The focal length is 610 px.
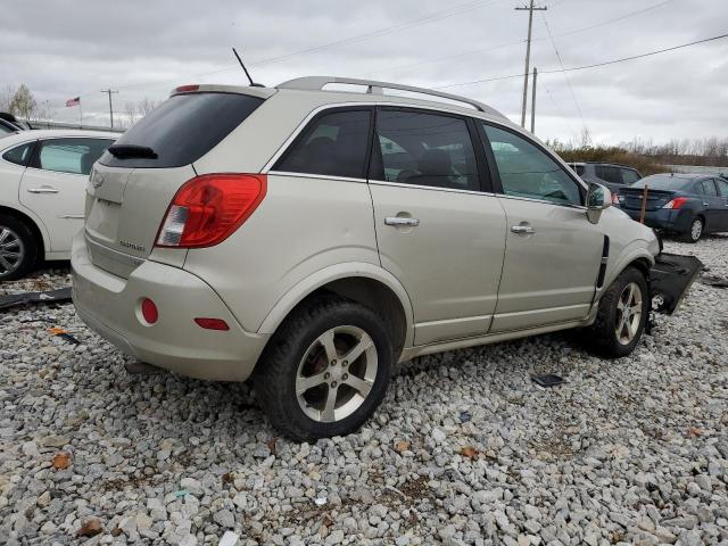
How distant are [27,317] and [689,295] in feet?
23.3

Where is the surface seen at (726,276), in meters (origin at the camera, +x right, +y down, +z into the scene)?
(5.41, 0.06, 9.09)

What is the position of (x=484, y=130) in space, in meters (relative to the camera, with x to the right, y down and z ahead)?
(0.74, -0.88, 3.76)

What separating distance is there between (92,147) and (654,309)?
592 centimetres

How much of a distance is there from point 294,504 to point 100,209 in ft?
5.85

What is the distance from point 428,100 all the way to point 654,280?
3270 millimetres

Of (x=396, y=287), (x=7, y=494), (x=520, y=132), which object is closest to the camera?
(x=7, y=494)

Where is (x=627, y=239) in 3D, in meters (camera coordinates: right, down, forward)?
(1.99, -0.25, 4.61)

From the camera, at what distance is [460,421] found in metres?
3.54

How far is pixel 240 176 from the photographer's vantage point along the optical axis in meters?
2.67

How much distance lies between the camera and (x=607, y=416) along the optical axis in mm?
3773

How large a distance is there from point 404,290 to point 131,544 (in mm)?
1690

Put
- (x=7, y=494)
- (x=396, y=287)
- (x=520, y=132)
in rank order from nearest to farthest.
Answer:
(x=7, y=494)
(x=396, y=287)
(x=520, y=132)

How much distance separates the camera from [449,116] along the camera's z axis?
3635 mm

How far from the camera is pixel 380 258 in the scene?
3055mm

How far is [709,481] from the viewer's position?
3.06 meters

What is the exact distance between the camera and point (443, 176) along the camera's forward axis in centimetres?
345

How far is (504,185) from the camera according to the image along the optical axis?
3752 millimetres

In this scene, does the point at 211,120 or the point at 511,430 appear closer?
the point at 211,120

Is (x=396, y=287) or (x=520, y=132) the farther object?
(x=520, y=132)

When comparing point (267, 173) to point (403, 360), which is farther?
point (403, 360)

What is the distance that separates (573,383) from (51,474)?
326 centimetres

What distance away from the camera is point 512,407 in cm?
379
